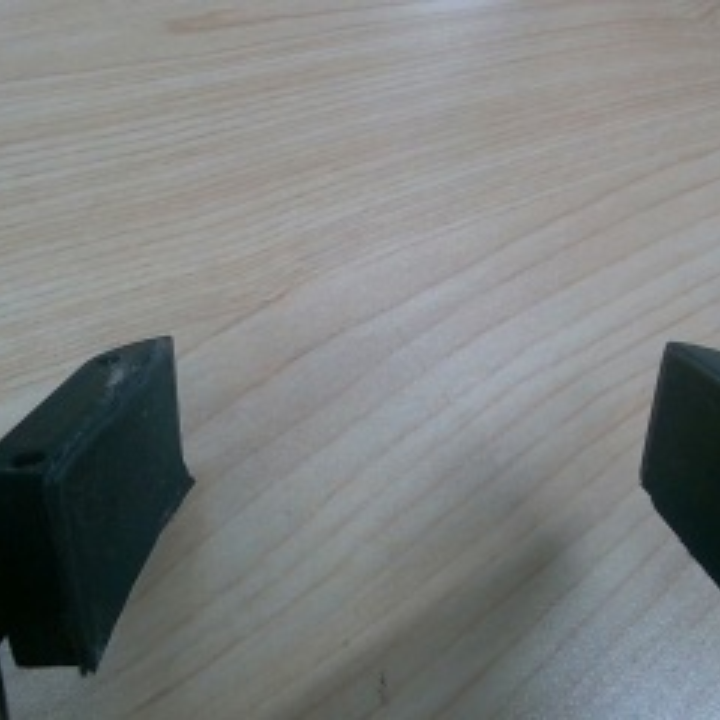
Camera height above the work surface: 10.8 centimeters
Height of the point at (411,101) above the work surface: 0.0 centimeters
